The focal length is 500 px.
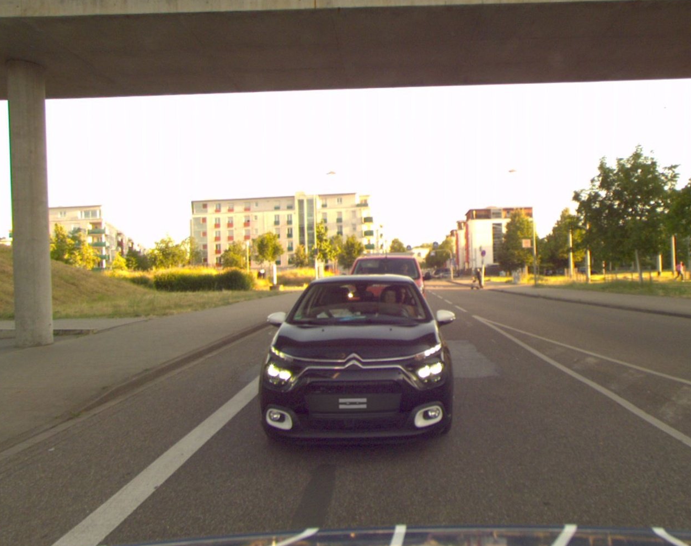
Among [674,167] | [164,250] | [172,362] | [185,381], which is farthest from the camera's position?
[164,250]

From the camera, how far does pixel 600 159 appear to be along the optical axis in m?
26.9

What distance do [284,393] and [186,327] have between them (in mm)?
10534

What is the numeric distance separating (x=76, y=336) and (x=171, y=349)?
3.22 meters

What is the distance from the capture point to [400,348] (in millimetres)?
4453

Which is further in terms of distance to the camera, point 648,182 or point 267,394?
point 648,182

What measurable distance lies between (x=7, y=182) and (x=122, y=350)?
382cm

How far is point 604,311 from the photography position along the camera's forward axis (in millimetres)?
16851

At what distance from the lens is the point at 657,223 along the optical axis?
922 inches

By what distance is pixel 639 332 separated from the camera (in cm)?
1140

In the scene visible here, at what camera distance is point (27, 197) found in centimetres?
1043

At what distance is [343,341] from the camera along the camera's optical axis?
15.5 feet

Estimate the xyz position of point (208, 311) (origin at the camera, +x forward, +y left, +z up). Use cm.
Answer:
(1878, 475, -140)

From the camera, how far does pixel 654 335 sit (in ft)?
35.4

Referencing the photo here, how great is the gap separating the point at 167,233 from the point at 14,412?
2804 inches

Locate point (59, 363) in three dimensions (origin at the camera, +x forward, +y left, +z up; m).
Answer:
(9.14, 4.75, -1.54)

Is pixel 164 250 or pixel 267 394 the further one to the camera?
pixel 164 250

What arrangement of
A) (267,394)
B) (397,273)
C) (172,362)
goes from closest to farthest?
(267,394), (172,362), (397,273)

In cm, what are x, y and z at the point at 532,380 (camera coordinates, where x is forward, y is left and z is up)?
(697, -274, -155)

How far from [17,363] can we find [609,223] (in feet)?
92.4

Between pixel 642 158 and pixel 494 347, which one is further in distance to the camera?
pixel 642 158

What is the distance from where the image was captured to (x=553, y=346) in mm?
9775

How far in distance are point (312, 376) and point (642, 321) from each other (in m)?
13.0
